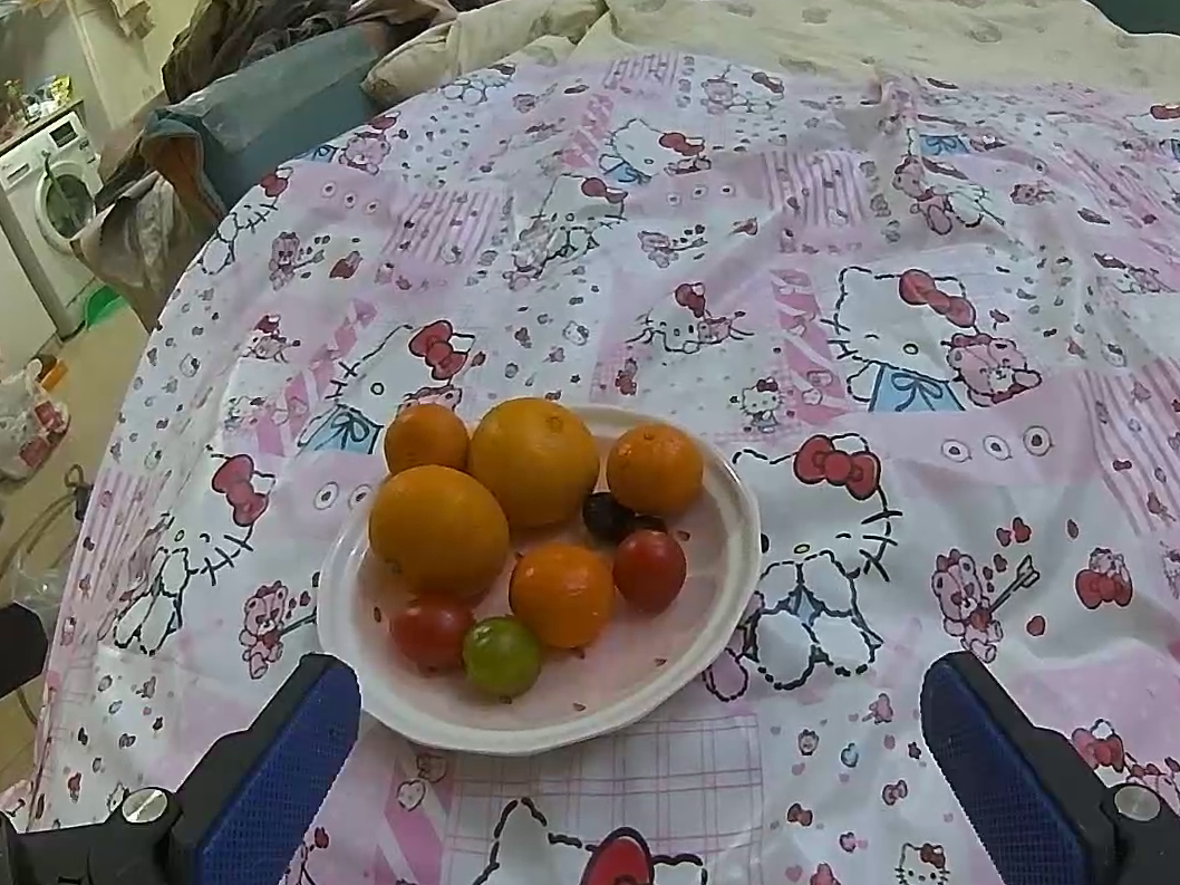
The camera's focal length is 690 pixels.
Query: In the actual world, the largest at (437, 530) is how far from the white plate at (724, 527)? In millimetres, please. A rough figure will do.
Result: 122 mm.
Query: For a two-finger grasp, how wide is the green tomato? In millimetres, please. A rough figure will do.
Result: 33 mm.
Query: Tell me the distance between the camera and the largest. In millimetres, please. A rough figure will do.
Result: 275 mm.
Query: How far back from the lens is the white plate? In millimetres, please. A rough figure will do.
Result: 298 mm.
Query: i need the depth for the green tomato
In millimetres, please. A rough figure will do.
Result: 255 mm.
